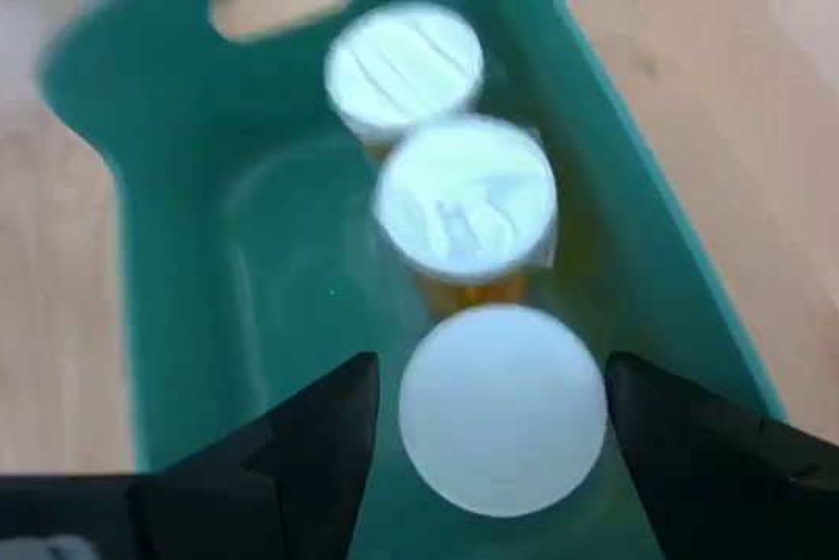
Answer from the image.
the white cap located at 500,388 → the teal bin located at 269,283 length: 12.4 cm
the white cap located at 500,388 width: 4.4 cm
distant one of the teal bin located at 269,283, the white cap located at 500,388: the teal bin
